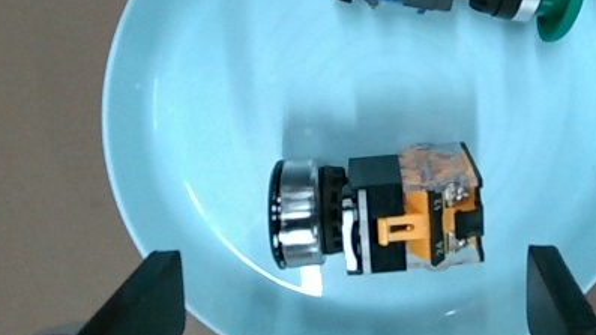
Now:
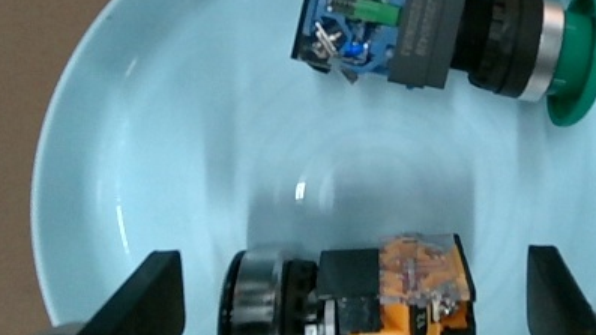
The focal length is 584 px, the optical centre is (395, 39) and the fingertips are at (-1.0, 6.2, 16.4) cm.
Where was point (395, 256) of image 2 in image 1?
[412, 159]
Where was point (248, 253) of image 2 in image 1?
[287, 161]
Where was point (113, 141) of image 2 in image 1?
[167, 72]
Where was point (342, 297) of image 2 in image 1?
[371, 187]
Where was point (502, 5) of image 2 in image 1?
out of view
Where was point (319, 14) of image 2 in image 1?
out of view
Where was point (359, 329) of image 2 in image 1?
[386, 213]
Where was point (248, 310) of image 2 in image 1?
[291, 207]
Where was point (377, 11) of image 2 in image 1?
out of view
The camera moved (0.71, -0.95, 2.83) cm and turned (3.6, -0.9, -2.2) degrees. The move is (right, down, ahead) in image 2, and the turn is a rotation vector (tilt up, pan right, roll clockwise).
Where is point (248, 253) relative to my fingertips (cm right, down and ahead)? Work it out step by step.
In image 1: (287, 161)
Lens distortion: small
Corrected for the turn = (287, 161) rotated by (-3.6, 0.9, 2.2) degrees = (290, 195)
Shift in y = 195 - 253 = -58 px
Pixels from centre = 195 - 39 = 156 px
Depth = (focal length * move down - pixels from centre * move ahead) / shift = (584 * (-0.95) - 156 * 2.83) / (-58) = (-554.8 - 441.48) / (-58) = -996.28 / (-58) = 17.2 cm
Right of the camera = (x - centre x) * depth / focal length = (248 - 395) * 17.2 / 584 = -4.3 cm
Down from the camera = (y - centre y) * depth / focal length = (253 - 39) * 17.2 / 584 = 6.3 cm
From the fingertips = (right, down, depth) - fingertips = (-4.3, 6.3, 17.2) - (-1.0, 6.2, 16.4) = (-3.3, 0.1, 0.8) cm
Between the fingers? maybe
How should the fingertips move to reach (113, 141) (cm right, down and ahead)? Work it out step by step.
In image 1: (167, 72)
Lens distortion: small
Corrected for the turn = (167, 72) rotated by (-3.6, 0.9, 2.2) degrees = (175, 100)
Shift in x = 175 - 113 = 62 px
Pixels from centre = 175 - 395 = -220 px
Depth = (focal length * move right - pixels from centre * move ahead) / shift = (584 * 0.71 - (-220) * 2.83) / 62 = (414.64 - (-622.6)) / 62 = 1037.24 / 62 = 16.7 cm
Right of the camera = (x - centre x) * depth / focal length = (113 - 395) * 16.7 / 584 = -8.1 cm
Down from the camera = (y - centre y) * depth / focal length = (141 - 39) * 16.7 / 584 = 2.9 cm
From the fingertips = (right, down, depth) - fingertips = (-8.1, 2.9, 16.7) - (-1.0, 6.2, 16.4) = (-7.1, -3.3, 0.3) cm
Between the fingers? no
